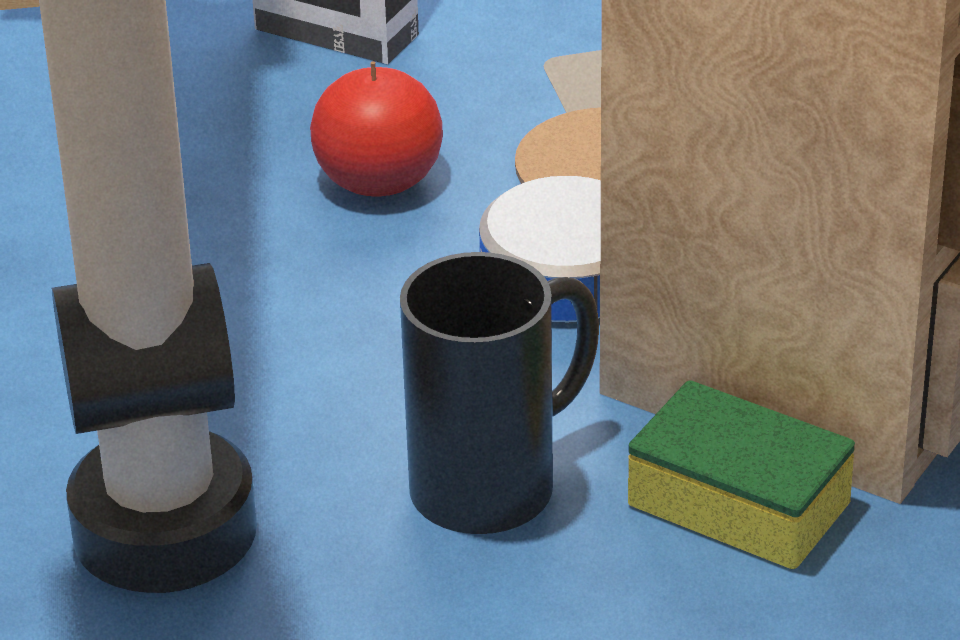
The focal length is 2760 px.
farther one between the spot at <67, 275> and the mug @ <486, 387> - the spot at <67, 275>
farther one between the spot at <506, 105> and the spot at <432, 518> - the spot at <506, 105>
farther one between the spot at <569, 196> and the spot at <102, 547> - the spot at <569, 196>
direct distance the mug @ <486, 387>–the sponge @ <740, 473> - 0.12 m
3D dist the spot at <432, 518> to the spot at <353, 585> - 0.05 m
